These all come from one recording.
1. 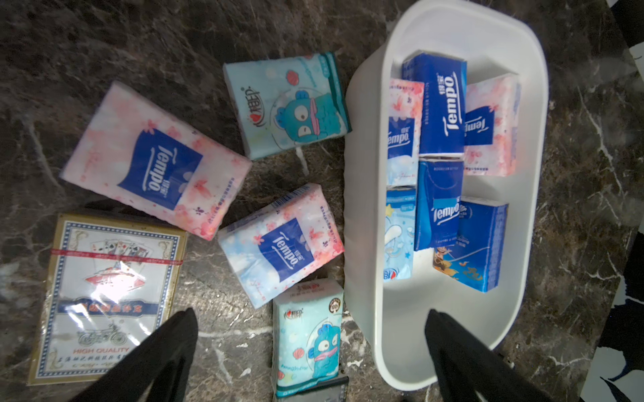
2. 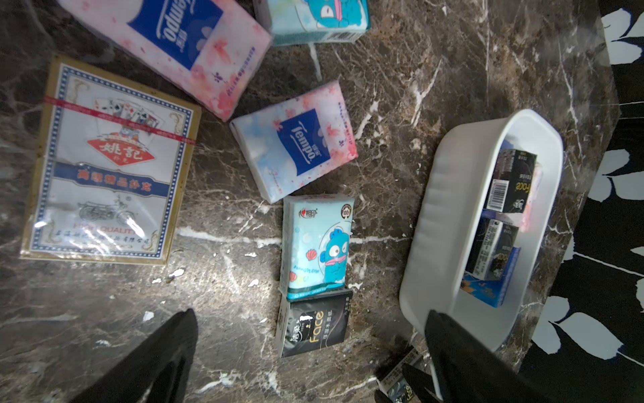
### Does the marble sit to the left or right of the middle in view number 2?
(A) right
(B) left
(A)

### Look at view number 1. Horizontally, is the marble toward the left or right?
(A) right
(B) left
(B)

